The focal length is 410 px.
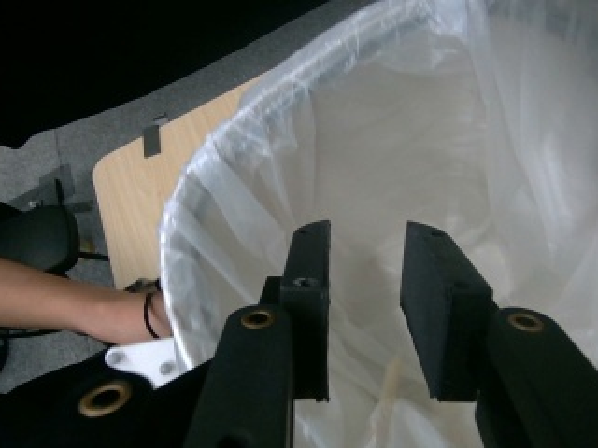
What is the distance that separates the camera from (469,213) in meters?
0.327

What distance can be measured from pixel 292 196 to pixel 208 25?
1136 millimetres

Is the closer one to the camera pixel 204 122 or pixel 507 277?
pixel 507 277

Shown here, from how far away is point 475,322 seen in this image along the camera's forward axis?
0.232 feet

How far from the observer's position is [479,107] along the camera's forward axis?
0.226 metres

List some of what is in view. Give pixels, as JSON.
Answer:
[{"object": "pale thin stick", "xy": [389, 383]}, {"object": "clear plastic bag", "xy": [531, 168]}]

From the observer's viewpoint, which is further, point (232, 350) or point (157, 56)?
point (157, 56)

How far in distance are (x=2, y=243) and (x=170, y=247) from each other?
407mm

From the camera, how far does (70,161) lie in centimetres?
148.6

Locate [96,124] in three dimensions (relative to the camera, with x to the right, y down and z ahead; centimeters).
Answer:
(-72.9, -36.1, 151.3)

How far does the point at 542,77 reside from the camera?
175mm

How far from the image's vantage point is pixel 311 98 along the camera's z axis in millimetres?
181

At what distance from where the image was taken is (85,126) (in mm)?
1527

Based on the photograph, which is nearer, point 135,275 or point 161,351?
point 161,351

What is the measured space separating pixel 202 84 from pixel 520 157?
129.9cm

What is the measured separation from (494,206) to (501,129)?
0.079m

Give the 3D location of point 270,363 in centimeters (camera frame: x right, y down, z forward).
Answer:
(-0.4, 2.0, 6.0)

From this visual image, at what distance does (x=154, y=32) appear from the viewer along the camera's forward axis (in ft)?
3.704
